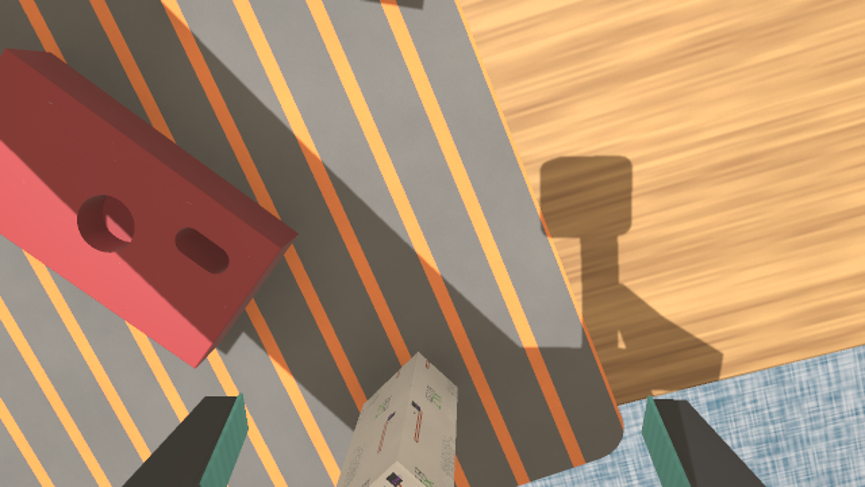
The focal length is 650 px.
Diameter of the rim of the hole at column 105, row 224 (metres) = 0.024 meters
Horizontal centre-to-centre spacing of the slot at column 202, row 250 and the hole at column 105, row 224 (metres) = 0.041 meters
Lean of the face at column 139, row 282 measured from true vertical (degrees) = 90 deg
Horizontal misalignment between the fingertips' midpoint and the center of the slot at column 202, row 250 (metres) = 0.105 meters
